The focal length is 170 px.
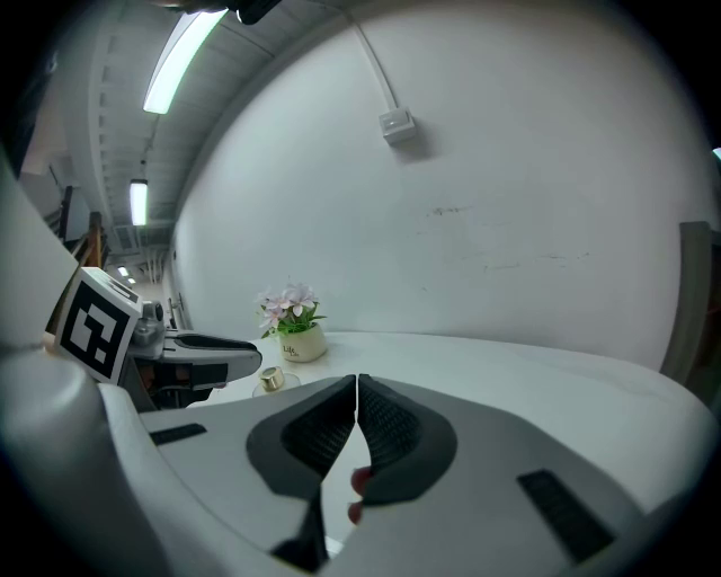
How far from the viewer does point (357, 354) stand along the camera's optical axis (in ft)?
1.277

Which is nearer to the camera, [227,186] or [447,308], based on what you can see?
[447,308]

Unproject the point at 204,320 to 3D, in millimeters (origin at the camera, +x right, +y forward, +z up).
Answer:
(-1674, 1427, -337)

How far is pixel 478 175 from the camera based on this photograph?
0.302 meters

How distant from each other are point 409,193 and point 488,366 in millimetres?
416

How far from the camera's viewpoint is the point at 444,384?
0.239 meters

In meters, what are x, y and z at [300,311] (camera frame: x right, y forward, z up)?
(-0.124, 0.333, -0.046)

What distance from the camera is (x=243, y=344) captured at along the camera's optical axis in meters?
0.174

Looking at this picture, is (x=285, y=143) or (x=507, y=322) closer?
(x=507, y=322)

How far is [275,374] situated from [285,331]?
177 millimetres

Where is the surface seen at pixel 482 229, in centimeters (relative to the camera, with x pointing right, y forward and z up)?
(27.4, 32.5, 13.5)

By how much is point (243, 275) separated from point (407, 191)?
873 mm

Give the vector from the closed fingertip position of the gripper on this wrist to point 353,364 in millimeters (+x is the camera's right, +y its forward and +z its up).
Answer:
(-10, 244, -110)

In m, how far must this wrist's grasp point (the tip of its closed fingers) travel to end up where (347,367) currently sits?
0.263

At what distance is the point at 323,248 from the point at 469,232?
41.3 centimetres

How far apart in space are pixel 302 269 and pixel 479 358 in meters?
0.577

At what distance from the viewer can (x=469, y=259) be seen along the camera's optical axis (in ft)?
1.152

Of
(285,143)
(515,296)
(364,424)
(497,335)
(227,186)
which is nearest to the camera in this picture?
(364,424)

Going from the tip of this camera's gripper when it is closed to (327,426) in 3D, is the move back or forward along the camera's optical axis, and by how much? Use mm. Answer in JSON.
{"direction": "back", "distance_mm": 30}

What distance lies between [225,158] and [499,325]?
1.611 m

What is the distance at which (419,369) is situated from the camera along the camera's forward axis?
294 millimetres

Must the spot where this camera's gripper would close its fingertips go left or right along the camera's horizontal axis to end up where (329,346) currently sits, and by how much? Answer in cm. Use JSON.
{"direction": "left", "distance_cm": 7.9}

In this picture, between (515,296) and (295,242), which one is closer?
(515,296)

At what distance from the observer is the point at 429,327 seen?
42.1 centimetres

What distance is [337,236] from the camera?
50.0 centimetres

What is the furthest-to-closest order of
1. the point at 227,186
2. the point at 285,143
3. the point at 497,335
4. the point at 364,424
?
the point at 227,186 → the point at 285,143 → the point at 497,335 → the point at 364,424

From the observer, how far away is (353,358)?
37.3 cm
